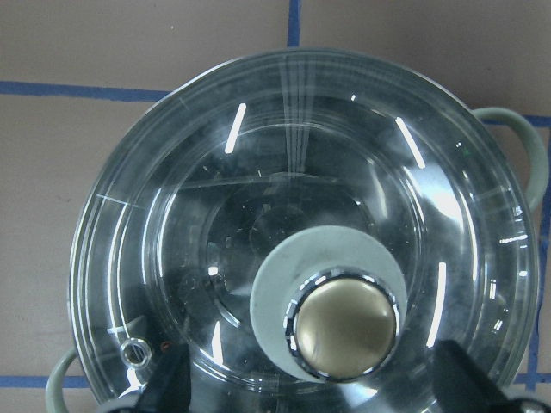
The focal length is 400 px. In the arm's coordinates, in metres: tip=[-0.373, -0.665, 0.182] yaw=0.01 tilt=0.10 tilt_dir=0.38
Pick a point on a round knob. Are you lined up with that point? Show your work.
Round knob: at (344, 325)
Where the gripper would land: (308, 350)
Gap right in the picture ~ 0.011 m
Gap up in the picture ~ 0.015 m
Picture right, in the arm's axes = (cos(yaw), sin(yaw)) = (cos(0.01), sin(0.01)) = (1.000, 0.010)
Picture up, in the arm's axes = (-sin(yaw), cos(yaw)) = (-0.010, 1.000)
Move = gap right * picture right + gap up * picture up = 0.011 * (1.000, 0.010) + 0.015 * (-0.010, 1.000) = (0.011, 0.015) m
Target = tip + move = (-0.373, -0.665) + (0.011, 0.015) = (-0.362, -0.650) m
Distance to move = sqrt(0.011**2 + 0.015**2) = 0.019 m
Lined up (within 0.02 m)? 0.019 < 0.02, so yes
